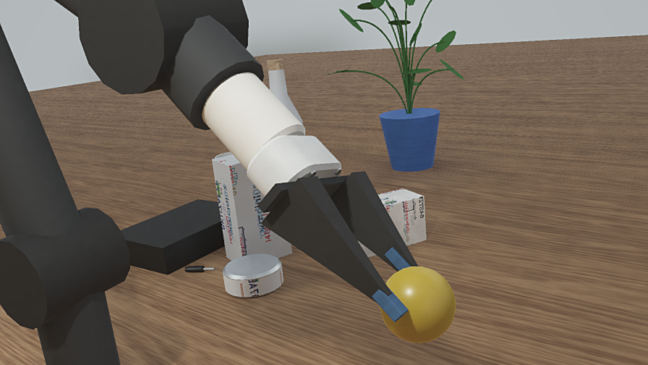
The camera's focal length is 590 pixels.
Q1. For my depth test, please say which of the spot at pixel (x=225, y=191) and the spot at pixel (x=113, y=284) is the farther object.
A) the spot at pixel (x=113, y=284)
B) the spot at pixel (x=225, y=191)
A1. B) the spot at pixel (x=225, y=191)

Q2. For my depth test, please say which of the box located at (x=176, y=237) and the can located at (x=253, y=276) is the farther object.
A) the box
B) the can
A2. A) the box

Q3. For my depth test, please say which of the plug located at (x=197, y=269) and the ball located at (x=421, y=304) is the farther object.
A) the ball
B) the plug
A3. B) the plug

